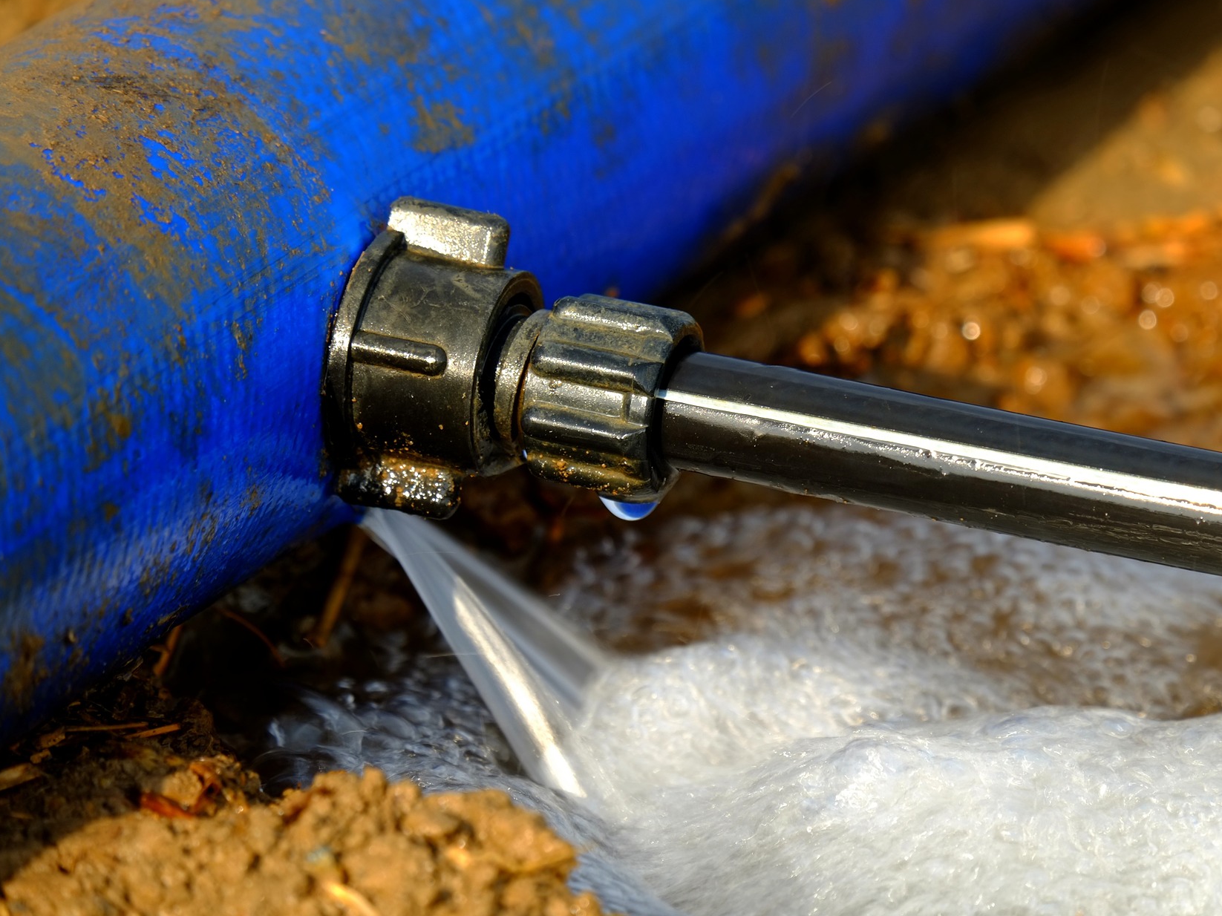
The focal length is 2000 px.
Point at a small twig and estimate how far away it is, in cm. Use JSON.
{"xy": [340, 587], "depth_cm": 31.2}
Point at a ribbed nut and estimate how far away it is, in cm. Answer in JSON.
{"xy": [600, 393], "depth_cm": 26.0}
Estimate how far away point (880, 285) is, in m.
0.39
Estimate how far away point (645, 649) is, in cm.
31.9
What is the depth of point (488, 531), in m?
0.33
